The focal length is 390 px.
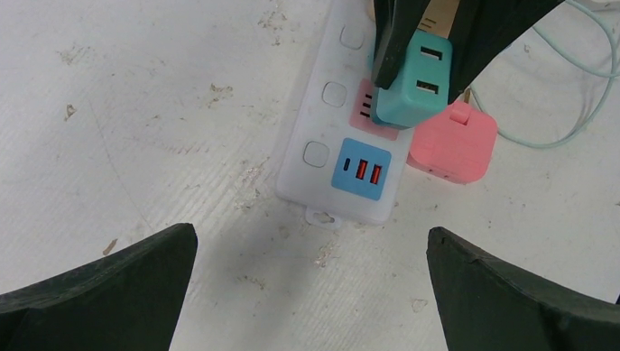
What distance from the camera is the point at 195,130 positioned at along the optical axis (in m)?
0.27

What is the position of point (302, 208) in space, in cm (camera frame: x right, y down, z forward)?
(-0.5, 2.4, 27.5)

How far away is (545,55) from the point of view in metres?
0.32

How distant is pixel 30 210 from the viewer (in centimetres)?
25.0

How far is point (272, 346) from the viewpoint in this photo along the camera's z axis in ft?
0.86

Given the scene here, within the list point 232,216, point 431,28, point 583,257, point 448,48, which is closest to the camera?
point 448,48

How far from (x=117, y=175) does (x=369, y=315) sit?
197 mm

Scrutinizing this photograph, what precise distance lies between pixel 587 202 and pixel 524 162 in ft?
0.21

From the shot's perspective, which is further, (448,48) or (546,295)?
(448,48)

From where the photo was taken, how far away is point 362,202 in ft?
0.82

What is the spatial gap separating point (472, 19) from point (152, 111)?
20.4 centimetres

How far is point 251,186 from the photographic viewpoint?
0.27m

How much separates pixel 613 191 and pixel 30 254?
43.6 centimetres

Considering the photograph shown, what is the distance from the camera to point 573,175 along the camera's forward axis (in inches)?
12.21

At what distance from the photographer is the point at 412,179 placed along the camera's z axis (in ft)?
0.95

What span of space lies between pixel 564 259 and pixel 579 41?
184mm

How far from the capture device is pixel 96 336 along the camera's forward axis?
87 mm

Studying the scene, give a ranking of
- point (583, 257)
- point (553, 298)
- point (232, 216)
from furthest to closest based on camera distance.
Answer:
point (583, 257)
point (232, 216)
point (553, 298)

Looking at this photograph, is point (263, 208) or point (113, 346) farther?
point (263, 208)

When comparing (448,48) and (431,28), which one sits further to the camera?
(431,28)

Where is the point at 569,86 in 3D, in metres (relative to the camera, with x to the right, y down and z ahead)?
(0.216, -0.075, 0.319)

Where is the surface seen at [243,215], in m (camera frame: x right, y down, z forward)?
(-0.046, 0.027, 0.269)

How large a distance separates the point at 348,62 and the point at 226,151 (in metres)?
0.10
